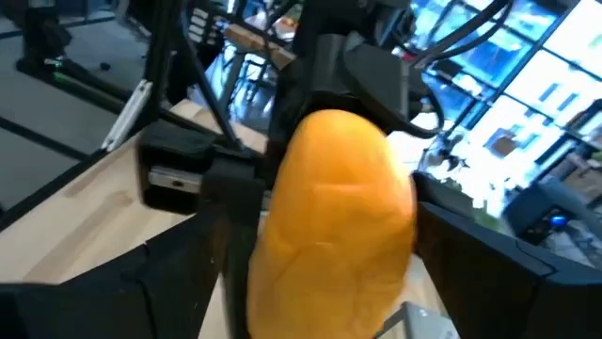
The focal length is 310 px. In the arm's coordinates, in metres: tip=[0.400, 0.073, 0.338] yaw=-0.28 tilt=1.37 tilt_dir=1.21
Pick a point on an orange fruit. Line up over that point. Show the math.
Orange fruit: pixel (329, 226)
Spot straight below the gripper: (329, 220)
Error right in the image ≈ -0.006 m
Error up in the image ≈ -0.016 m
Image right, in the arm's axes = (cos(yaw), sin(yaw)) = (cos(-0.28), sin(-0.28)) = (0.961, -0.276)
Image up, in the arm's axes = (-sin(yaw), cos(yaw)) = (0.276, 0.961)
Move = error right × image right + error up × image up = -0.006 × (0.961, -0.276) + (-0.016) × (0.276, 0.961) = (-0.010, -0.014) m
Goal = tip + move = (0.400, 0.073) + (-0.010, -0.014) = (0.390, 0.059) m
Distance to move = √((-0.010)² + (-0.014)²) = 0.017 m
Lined up already (within 0.02 m)? 0.017 < 0.02, so yes
